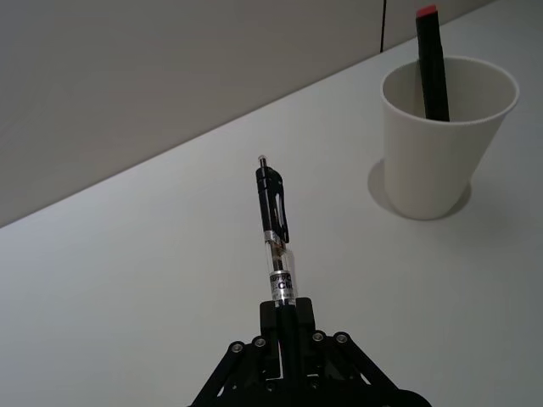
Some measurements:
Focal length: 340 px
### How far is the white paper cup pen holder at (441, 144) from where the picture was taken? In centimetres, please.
The depth is 22.2 centimetres.

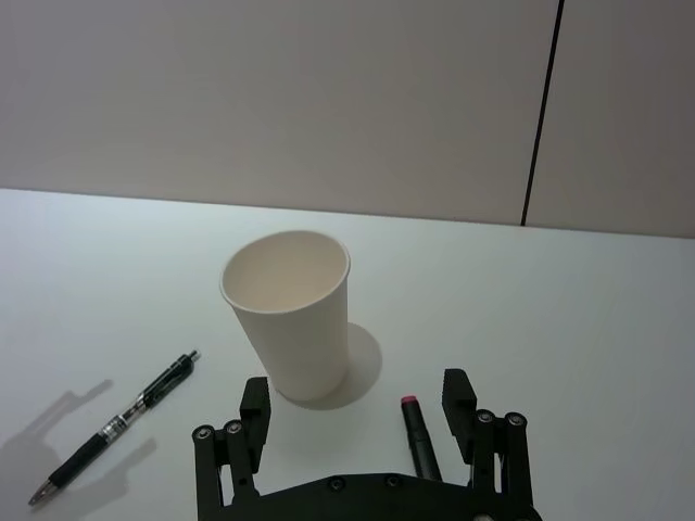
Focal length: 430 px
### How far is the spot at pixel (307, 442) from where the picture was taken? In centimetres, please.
The depth is 31.1 centimetres.

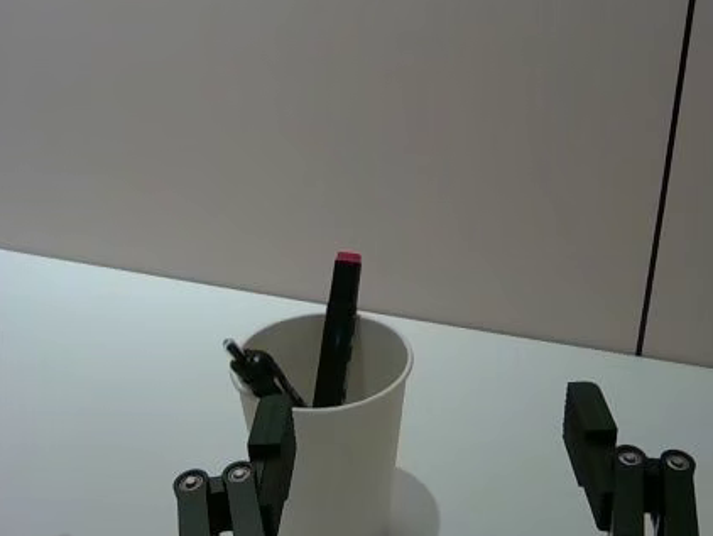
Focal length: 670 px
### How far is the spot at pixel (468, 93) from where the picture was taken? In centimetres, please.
The depth is 49.1 centimetres.

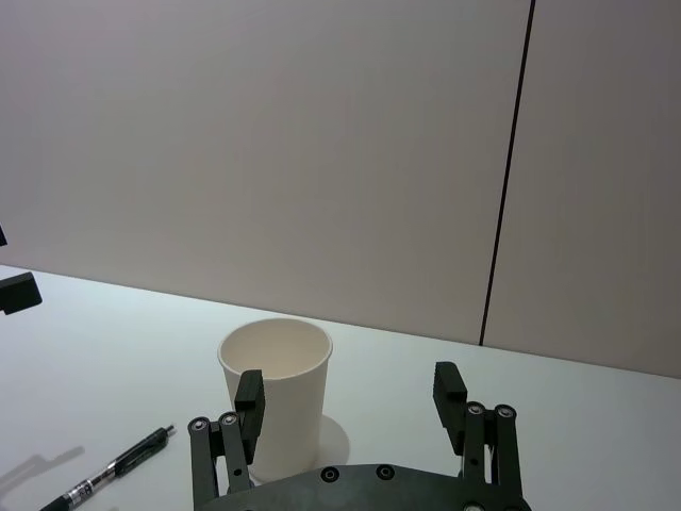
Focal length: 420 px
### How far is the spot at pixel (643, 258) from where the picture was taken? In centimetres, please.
The depth is 44.2 centimetres.

